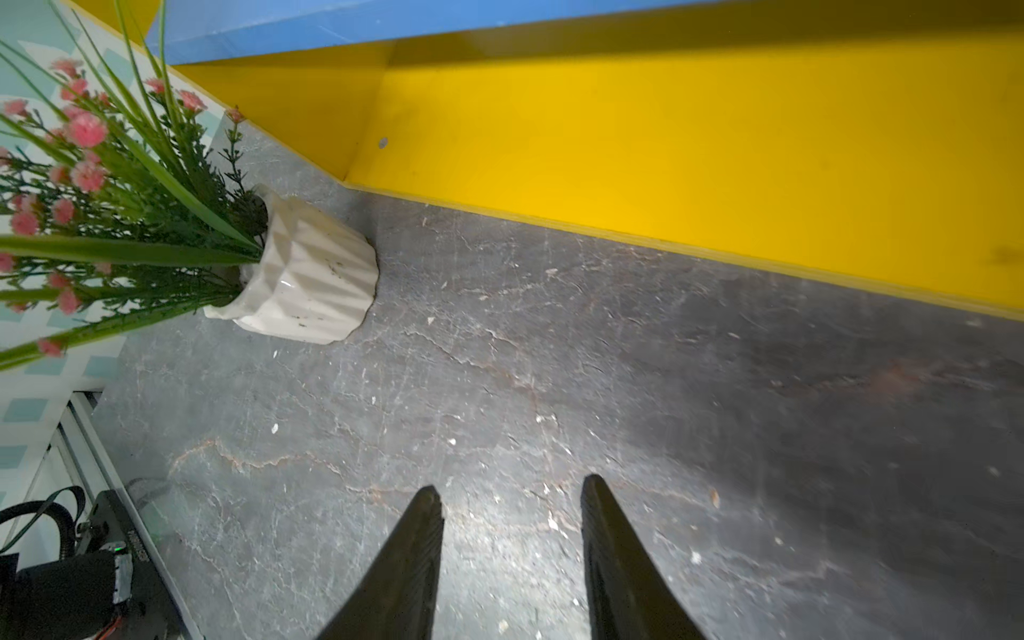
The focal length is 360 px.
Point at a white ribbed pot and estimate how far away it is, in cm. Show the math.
Position in the image: (304, 298)
Opposite edges: (275, 335), (326, 215)
Span in pixels = √((326 - 275)² + (335 - 215)²) = 130 px
Real span ≈ 8.3 cm
Distance from the camera = focal length · real span / span in pixels = 360 · 8.3 / 130 = 23.0 cm
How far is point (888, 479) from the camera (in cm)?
13.4
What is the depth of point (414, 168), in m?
0.272
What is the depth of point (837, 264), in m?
0.148
